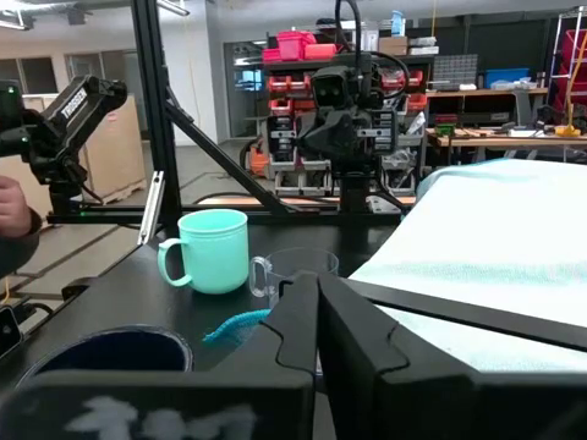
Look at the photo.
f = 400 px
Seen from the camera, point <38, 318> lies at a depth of 46 cm.
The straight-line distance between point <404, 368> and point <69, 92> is 94 cm.
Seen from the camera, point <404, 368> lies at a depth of 6 cm.
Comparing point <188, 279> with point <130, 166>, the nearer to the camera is point <188, 279>.
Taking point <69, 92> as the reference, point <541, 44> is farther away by 284 cm.
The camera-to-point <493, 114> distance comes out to 359 cm.
